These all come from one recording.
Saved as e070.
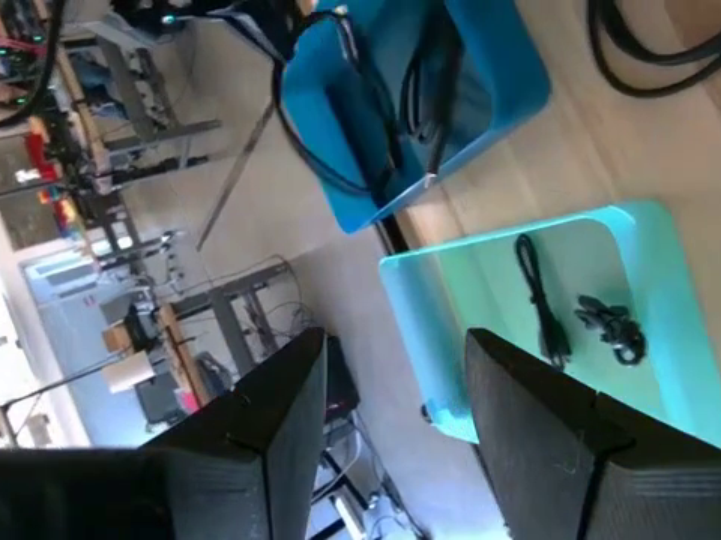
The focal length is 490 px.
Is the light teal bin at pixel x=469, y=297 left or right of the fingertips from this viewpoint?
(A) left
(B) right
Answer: B
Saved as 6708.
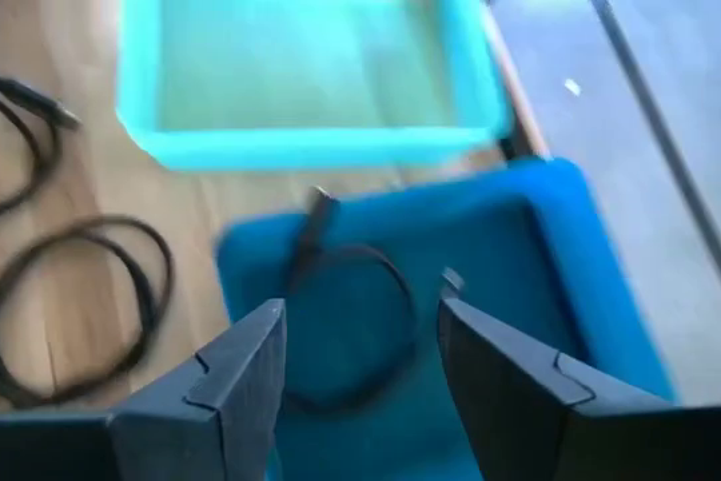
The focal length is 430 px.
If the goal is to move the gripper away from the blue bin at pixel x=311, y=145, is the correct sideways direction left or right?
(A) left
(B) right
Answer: B
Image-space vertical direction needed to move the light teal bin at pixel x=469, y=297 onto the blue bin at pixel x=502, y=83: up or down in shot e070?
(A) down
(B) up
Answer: B
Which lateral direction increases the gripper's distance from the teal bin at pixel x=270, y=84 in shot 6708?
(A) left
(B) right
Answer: B
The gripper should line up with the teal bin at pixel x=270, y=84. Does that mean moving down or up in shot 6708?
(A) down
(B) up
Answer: B
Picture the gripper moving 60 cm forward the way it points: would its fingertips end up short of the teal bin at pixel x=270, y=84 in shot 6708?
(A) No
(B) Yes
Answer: A
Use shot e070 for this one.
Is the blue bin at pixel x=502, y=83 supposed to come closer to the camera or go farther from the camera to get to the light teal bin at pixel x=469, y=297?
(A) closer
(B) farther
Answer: B
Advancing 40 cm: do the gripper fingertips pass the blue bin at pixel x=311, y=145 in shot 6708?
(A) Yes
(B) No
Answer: A
